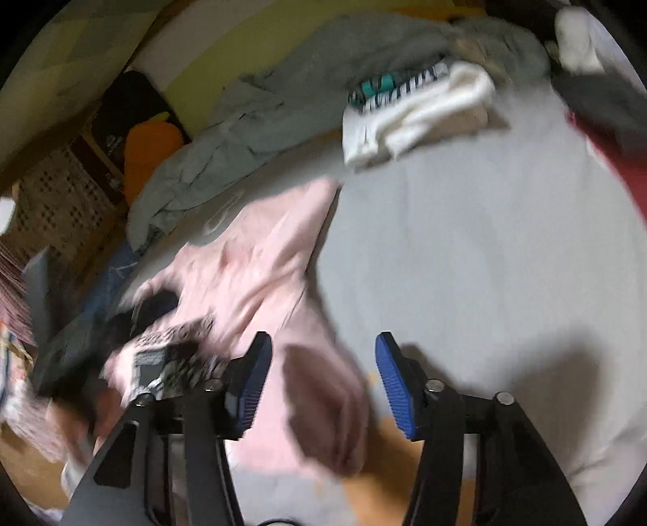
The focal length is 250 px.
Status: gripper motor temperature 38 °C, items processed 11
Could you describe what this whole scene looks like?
A pink garment with a black-and-white patterned section lies on a light grey sheet, with black gripper jaws with blue tips in the foreground. Another dark gripper is reaching in from the left. A rumpled grey-green blanket and a small pile of folded white and patterned cloth are at the back.
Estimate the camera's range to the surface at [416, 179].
around 21.9 cm
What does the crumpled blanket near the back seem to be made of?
Soft woven fabric
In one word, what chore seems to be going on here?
Folding
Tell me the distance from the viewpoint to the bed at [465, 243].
around 15.3 cm
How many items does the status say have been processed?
11 items
